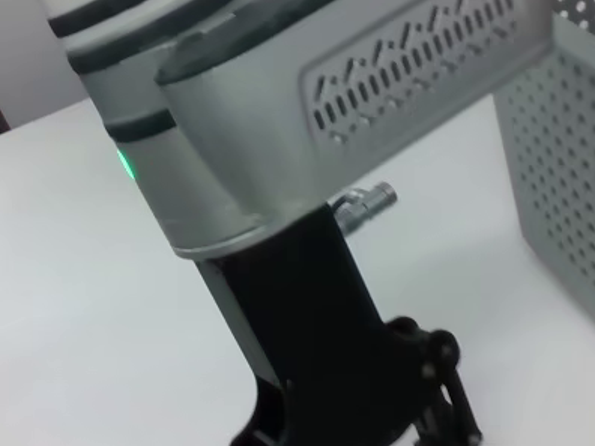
> Now determine: the point at 477,30 or the point at 62,98, which is farther from the camera?
The point at 62,98
> Now determine: the point at 211,96 or the point at 501,153, which is farther from the camera?
The point at 501,153
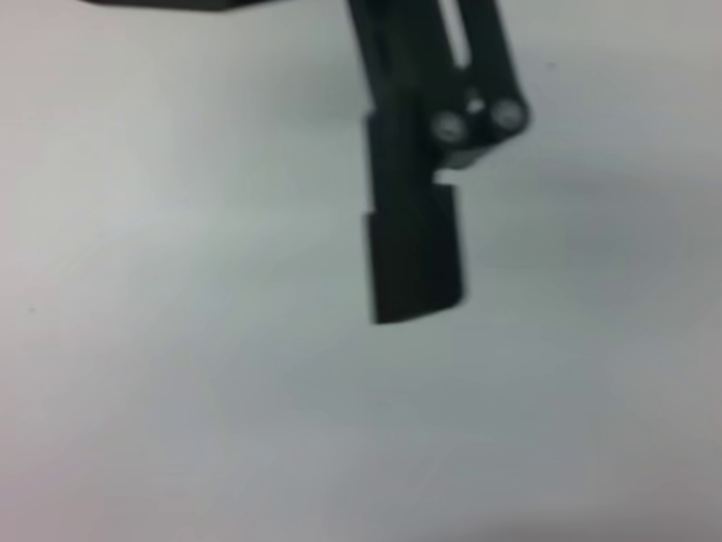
> Now determine: the point at 95,104 or the point at 80,458, which is farther from the camera?
The point at 95,104
> Now determine: the point at 473,294 or the point at 180,18, which is farther from the camera?
The point at 180,18
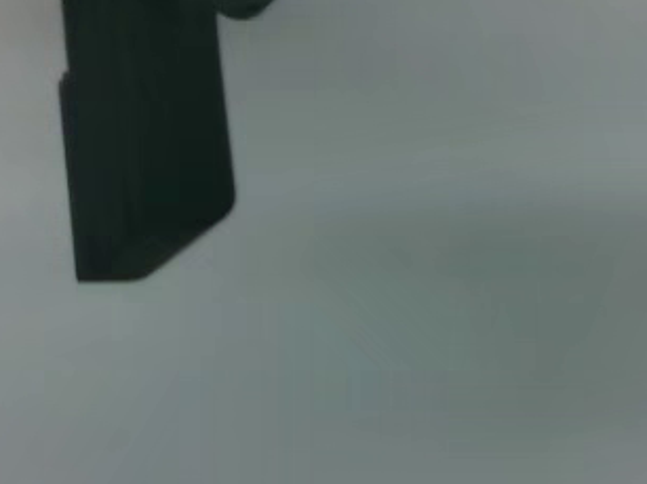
> Now determine: the point at 85,341 or the point at 589,129, which is farther from the camera?
The point at 589,129
